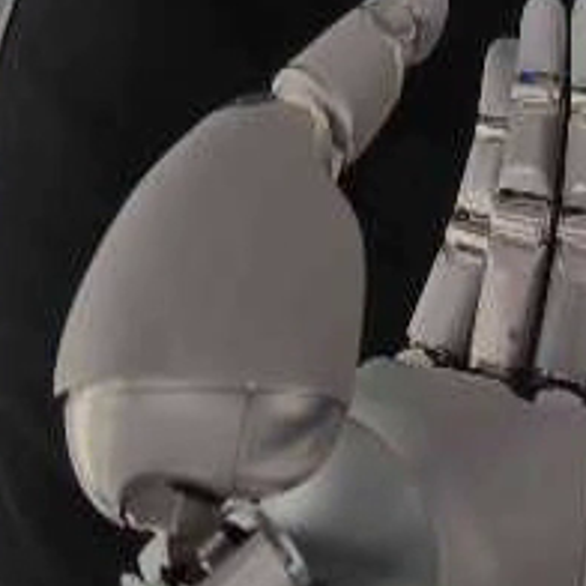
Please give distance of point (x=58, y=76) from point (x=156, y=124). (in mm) around 470 millimeters
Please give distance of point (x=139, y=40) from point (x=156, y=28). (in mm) around 60 millimeters
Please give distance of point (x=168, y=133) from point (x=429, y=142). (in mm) around 550 millimeters
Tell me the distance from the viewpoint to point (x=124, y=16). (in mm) around 932 millimeters
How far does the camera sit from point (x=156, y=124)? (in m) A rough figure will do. around 0.86 meters
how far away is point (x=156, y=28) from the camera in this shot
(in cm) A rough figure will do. around 87 centimeters
